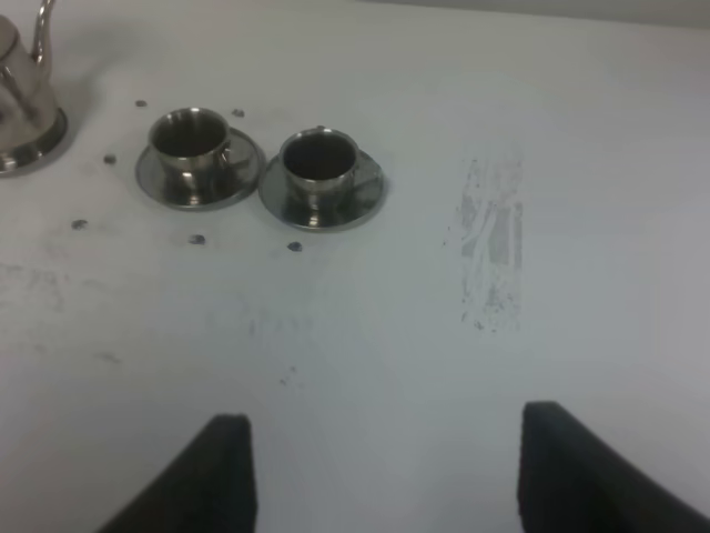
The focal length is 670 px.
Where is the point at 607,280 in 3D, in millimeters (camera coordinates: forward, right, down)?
(455, 167, 9)

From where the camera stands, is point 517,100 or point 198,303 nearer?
point 198,303

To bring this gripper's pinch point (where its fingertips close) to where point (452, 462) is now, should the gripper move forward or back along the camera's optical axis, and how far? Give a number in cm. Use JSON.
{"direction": "forward", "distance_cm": 25.0}

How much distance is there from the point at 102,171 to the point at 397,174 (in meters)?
0.226

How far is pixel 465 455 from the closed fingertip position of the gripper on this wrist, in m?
0.269

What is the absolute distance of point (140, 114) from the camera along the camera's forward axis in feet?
1.857

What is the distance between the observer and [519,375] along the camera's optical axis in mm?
406

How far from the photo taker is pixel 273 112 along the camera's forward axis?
1.872ft

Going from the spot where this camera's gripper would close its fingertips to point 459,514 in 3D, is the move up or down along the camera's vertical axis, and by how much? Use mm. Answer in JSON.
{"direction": "down", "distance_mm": 98}

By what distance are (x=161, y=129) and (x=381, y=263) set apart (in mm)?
189

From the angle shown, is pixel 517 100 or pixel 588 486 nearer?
pixel 588 486

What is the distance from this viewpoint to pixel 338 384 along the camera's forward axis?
1.316ft

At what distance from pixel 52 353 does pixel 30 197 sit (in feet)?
0.483

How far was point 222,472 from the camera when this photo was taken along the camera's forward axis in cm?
9.7

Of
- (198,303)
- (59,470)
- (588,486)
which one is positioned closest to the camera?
(588,486)

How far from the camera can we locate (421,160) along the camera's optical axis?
53.3 cm

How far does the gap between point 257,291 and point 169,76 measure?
0.262 metres

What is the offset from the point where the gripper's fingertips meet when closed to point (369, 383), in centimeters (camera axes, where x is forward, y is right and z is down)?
(28.1, 0.5, 3.9)

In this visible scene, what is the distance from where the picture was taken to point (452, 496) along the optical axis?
0.358 meters

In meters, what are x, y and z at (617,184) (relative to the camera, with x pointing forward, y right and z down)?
(0.516, 0.197, -0.063)

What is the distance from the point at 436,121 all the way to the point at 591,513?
1.654ft

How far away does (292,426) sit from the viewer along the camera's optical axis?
1.255 ft

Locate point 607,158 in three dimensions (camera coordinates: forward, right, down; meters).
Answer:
(0.536, 0.197, -0.086)

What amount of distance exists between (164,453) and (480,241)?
25.0 cm

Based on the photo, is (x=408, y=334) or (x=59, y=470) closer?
(x=59, y=470)

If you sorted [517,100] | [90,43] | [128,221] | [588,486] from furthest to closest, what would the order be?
[90,43] > [517,100] > [128,221] > [588,486]

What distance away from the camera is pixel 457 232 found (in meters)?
0.483
